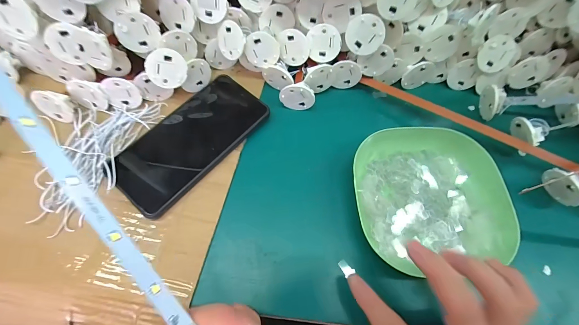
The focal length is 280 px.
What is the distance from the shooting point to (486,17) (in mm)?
269

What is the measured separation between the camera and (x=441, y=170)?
0.955 feet

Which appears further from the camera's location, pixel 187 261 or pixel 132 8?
pixel 132 8

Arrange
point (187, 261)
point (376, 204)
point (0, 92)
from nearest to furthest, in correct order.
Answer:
1. point (0, 92)
2. point (187, 261)
3. point (376, 204)

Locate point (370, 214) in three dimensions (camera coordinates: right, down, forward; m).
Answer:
(0.077, 0.050, 0.261)

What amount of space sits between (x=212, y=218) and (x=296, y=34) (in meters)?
0.210

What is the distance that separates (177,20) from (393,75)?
0.252m

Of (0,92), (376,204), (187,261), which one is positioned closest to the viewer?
(0,92)

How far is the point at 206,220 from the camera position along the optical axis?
0.258 m

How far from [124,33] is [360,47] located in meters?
0.235

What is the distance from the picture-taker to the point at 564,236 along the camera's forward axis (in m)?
0.285

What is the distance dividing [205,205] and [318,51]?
0.666 feet

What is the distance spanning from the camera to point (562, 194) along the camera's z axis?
0.894ft

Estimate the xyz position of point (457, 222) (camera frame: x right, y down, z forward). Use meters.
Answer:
(0.162, 0.058, 0.264)

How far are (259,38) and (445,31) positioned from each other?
203 millimetres

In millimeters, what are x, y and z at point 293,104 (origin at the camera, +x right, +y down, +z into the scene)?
(4, -66, 313)

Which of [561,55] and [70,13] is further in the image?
[561,55]

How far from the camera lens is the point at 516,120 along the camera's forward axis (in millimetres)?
298

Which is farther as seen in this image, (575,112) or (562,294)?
(575,112)

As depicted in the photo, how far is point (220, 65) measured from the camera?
0.336m

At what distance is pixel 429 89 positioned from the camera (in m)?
0.350

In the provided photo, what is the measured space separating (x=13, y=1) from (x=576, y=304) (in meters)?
0.557

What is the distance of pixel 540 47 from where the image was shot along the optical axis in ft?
1.094
